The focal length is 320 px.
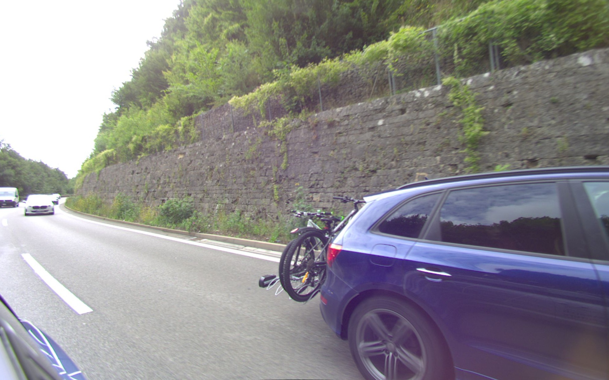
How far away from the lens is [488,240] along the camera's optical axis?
3382 millimetres

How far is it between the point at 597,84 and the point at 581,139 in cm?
100

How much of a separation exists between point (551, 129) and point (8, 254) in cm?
1281

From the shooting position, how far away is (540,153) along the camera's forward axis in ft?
18.7

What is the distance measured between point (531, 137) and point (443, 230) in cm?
532

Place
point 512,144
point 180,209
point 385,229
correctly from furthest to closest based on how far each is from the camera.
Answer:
point 180,209 → point 512,144 → point 385,229

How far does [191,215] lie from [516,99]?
11730mm

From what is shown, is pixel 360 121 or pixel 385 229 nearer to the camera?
pixel 385 229

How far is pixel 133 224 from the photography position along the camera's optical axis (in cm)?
1624

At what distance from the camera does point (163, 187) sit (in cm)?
1640

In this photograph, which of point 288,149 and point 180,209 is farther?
point 180,209

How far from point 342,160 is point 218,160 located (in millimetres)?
6462

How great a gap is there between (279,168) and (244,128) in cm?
419

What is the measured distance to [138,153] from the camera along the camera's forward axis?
22.2m

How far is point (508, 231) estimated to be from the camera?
189cm

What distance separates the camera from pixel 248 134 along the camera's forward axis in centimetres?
1212

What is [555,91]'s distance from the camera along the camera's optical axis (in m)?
5.82

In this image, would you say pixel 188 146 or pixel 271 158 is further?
pixel 188 146

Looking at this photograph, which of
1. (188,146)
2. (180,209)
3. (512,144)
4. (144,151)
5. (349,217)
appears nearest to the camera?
(349,217)

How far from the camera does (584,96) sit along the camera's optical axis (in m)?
5.49

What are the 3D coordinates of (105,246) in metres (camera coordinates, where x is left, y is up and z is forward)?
(5.90, -1.69, 9.60)

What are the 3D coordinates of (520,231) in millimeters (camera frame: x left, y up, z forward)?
(-1310, -250, 1884)

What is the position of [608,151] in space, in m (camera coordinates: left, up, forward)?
(-5.00, 0.59, 5.12)
